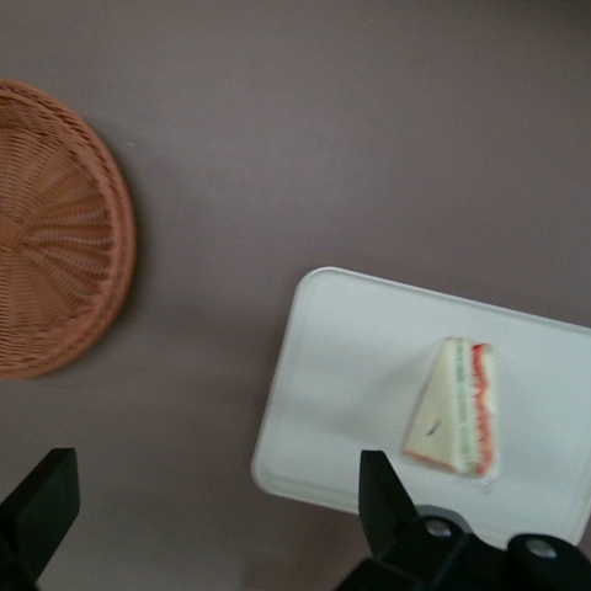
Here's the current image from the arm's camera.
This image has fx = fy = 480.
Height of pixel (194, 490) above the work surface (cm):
0.0
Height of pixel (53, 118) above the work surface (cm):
6.0
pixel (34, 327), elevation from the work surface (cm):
1.5
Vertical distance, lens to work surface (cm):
51.7
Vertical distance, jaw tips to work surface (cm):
36.3
